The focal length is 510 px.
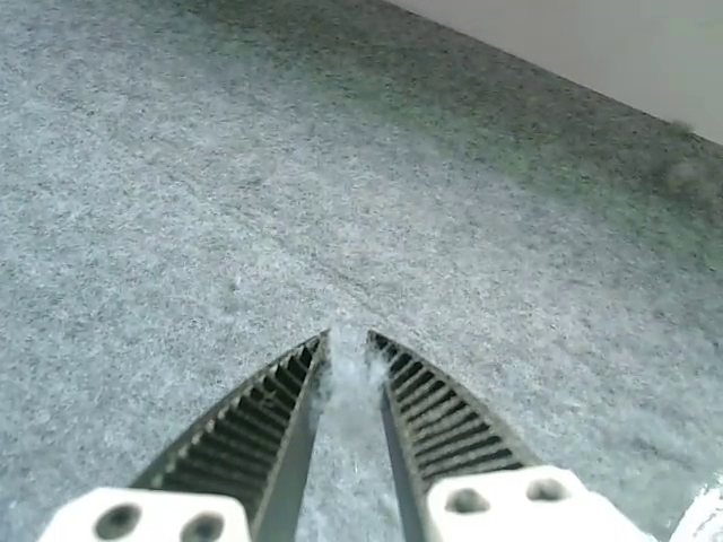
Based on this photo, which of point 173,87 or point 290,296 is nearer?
point 290,296

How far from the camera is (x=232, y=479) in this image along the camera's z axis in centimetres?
8.7

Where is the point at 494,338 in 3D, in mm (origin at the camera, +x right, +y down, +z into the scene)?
(65, 34, 248)

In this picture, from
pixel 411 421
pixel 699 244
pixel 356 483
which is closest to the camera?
pixel 411 421

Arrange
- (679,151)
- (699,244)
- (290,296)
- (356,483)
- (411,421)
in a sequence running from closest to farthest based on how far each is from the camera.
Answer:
(411,421)
(356,483)
(290,296)
(699,244)
(679,151)

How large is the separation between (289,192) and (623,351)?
195mm

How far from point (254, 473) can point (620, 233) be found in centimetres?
29.6

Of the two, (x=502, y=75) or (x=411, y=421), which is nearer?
(x=411, y=421)

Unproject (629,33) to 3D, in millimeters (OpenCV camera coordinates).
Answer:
(204, -178, 388)

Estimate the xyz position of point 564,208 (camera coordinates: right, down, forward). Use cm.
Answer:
(13.0, -3.8, 32.7)

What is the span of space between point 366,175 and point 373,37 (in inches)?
7.70

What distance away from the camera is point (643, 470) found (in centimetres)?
21.4

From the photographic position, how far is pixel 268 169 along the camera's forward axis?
30.5cm

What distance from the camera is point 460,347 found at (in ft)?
0.79

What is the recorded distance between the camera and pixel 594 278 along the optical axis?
287mm

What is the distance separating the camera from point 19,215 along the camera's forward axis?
9.92 inches

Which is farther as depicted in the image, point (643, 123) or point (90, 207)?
point (643, 123)

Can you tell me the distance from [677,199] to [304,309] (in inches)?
10.97

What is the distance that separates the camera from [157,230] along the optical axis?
25.9 centimetres

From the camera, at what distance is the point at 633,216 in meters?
0.33

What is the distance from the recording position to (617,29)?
1.286 feet

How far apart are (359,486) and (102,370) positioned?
11.2cm

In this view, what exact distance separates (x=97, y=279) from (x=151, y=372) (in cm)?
5.7
